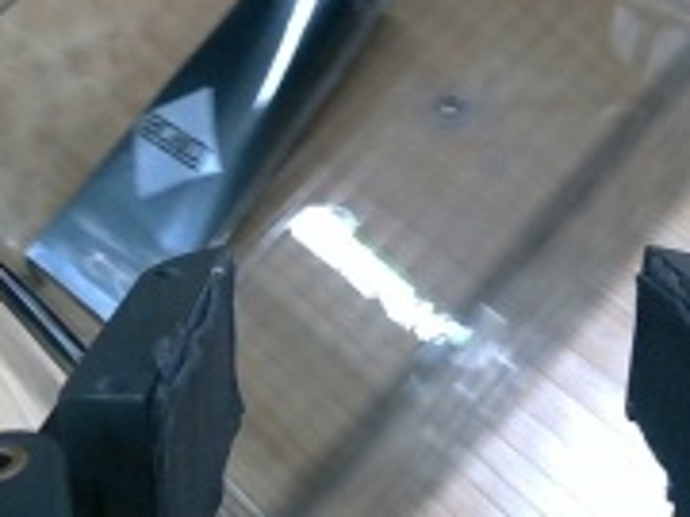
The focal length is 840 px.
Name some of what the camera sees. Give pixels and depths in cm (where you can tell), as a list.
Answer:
- clear bin (454, 147)
- black tube (243, 89): 25.4 cm

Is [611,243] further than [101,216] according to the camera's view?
No

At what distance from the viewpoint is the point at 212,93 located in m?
0.255

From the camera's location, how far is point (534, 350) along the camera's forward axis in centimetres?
21.7

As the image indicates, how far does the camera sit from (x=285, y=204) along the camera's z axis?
0.265m

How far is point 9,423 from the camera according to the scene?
251 millimetres

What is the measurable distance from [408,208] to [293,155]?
45mm

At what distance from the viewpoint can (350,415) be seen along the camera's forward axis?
0.751 ft

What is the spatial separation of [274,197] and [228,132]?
27 mm

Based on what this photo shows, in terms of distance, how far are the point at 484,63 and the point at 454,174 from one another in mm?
43

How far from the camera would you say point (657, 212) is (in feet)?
0.757

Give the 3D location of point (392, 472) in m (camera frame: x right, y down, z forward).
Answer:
(0.010, 0.046, 0.180)

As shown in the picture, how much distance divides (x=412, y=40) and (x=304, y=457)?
14.5 centimetres

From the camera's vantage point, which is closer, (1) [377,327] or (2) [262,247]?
(1) [377,327]

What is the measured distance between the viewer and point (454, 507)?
0.690 ft

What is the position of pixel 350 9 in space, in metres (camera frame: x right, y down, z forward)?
(0.002, -0.078, 0.261)

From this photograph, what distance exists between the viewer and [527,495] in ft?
0.681

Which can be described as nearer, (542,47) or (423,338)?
(423,338)
